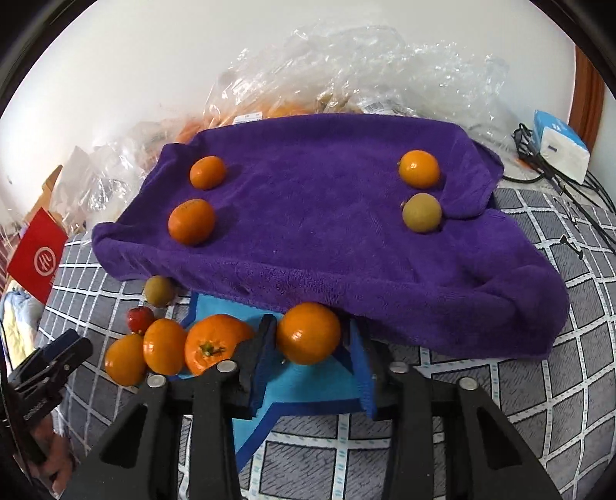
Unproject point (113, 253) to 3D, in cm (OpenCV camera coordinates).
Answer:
(-17.8, -0.7, 15.7)

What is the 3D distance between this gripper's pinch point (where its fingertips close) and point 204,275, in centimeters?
7.2

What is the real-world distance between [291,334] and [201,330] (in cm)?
4.6

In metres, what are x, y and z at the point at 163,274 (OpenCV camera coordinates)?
(-0.109, 0.010, 0.149)

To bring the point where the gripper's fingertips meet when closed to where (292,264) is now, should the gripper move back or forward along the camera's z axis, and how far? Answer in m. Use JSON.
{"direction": "forward", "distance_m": 0.023}

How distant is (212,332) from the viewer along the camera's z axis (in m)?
0.10

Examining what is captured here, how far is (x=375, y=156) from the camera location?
8.31 inches

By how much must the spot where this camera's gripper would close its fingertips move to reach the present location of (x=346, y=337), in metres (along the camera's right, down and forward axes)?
(0.017, 0.003, -0.010)

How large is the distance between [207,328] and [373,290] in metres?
0.08

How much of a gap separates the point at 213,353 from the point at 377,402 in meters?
0.08

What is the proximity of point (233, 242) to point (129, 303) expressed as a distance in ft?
0.39

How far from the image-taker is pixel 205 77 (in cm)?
30.1

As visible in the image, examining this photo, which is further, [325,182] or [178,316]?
[325,182]

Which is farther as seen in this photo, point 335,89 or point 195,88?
point 195,88

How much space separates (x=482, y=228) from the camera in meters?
0.12

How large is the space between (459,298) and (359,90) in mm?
274

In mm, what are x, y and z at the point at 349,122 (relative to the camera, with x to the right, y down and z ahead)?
(40, -149, 220)

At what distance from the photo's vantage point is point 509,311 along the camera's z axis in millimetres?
78

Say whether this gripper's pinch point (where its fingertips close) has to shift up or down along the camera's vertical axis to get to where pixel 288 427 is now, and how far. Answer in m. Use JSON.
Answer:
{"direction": "down", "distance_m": 0.049}

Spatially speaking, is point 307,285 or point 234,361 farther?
point 307,285

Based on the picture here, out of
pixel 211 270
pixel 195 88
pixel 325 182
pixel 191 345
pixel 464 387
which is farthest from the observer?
pixel 195 88

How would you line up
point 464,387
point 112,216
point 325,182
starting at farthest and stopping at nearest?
point 112,216, point 325,182, point 464,387

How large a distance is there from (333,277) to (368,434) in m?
0.08

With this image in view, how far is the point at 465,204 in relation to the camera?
0.14 metres

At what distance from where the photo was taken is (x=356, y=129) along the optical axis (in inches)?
8.70

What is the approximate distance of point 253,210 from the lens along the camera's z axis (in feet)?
0.63

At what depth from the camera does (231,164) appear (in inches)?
9.92
